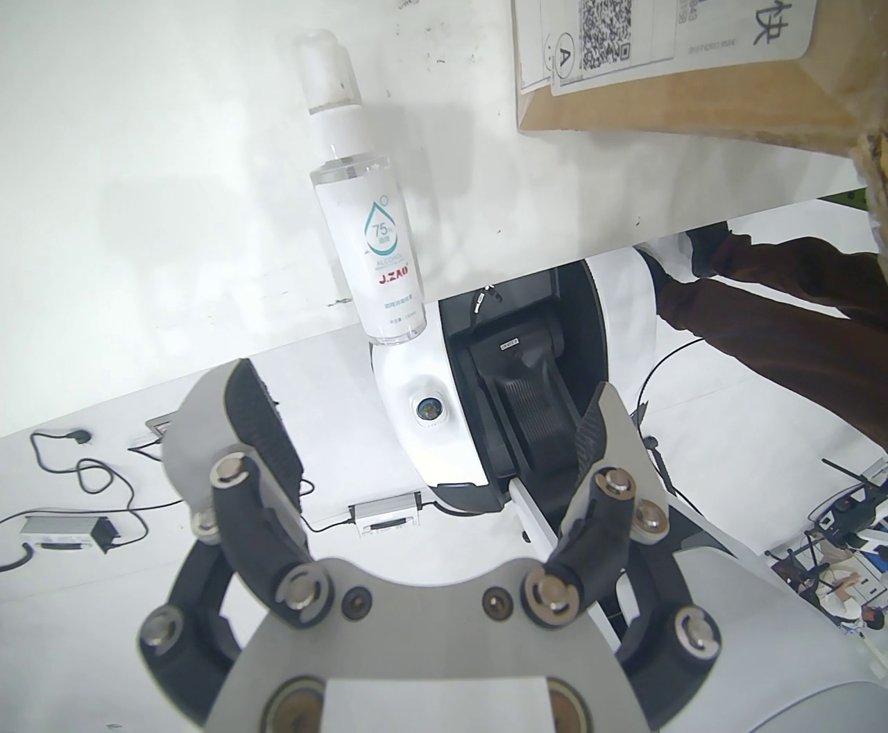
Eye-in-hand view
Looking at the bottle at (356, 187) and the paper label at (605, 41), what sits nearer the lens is the paper label.
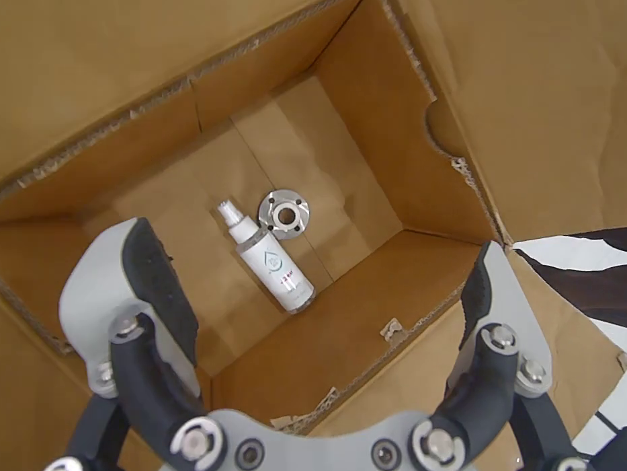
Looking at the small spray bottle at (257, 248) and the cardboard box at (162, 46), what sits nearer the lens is the cardboard box.
